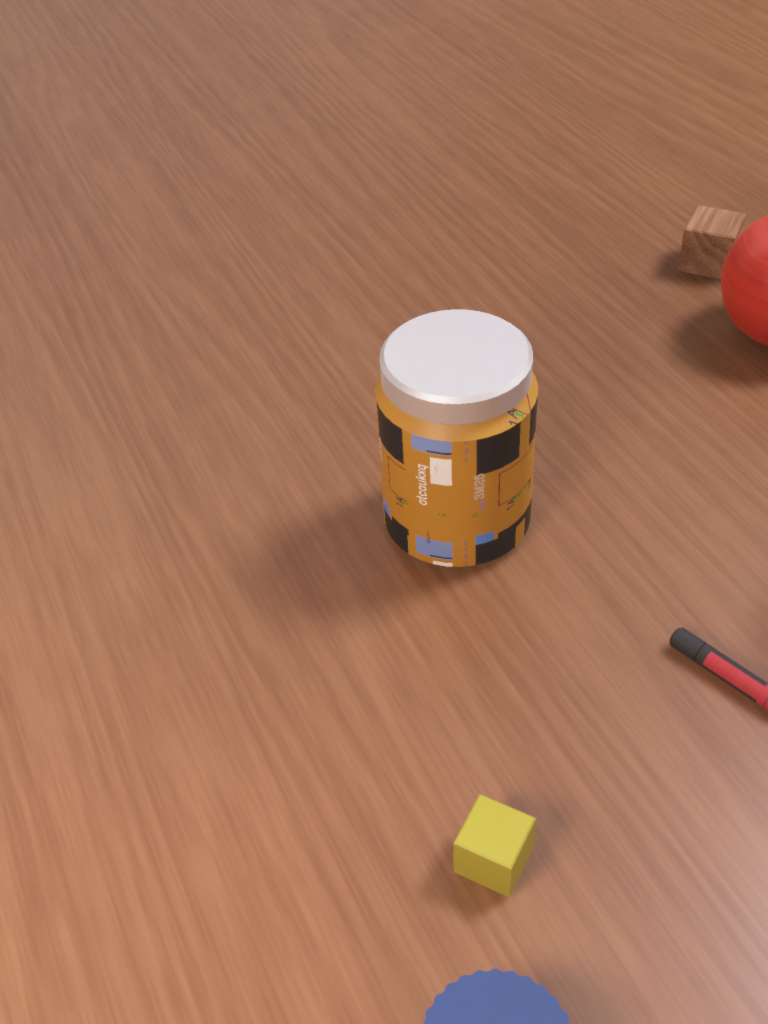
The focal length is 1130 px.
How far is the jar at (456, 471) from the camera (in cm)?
52.1
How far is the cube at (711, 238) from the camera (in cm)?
68.8
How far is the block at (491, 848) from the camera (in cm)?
43.2
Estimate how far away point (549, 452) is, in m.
0.592
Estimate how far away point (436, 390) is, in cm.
46.8
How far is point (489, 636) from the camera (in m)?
0.507
